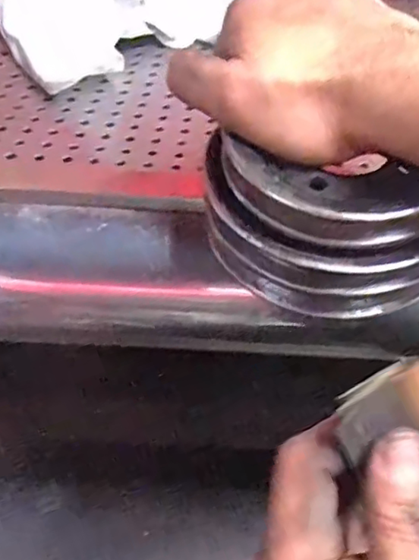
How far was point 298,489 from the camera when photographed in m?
0.20

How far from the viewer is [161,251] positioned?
0.33 meters

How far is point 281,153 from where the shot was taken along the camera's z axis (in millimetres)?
266

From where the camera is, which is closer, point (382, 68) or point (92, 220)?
point (382, 68)

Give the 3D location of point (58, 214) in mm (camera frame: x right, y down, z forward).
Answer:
(-82, -35, 337)

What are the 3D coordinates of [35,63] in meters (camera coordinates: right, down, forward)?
(-0.118, -0.147, 0.436)

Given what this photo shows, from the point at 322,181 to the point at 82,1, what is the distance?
0.30m

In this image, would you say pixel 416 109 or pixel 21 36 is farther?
pixel 21 36

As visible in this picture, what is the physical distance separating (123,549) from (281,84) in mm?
742

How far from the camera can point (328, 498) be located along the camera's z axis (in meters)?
0.20

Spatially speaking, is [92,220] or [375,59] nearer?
[375,59]

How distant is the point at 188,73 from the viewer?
0.27 meters

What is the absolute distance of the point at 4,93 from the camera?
1.428 feet

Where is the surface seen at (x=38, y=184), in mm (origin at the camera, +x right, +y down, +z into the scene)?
(-94, -52, 344)

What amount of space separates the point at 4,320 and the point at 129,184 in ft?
0.37

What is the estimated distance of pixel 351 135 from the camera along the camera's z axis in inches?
10.00

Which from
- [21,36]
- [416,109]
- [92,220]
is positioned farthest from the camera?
[21,36]

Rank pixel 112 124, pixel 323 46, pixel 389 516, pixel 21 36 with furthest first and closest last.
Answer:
1. pixel 21 36
2. pixel 112 124
3. pixel 323 46
4. pixel 389 516

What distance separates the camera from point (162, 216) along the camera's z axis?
336 millimetres

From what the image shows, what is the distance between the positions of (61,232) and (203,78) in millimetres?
126

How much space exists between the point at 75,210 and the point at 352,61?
0.554 ft

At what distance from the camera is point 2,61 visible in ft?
1.55
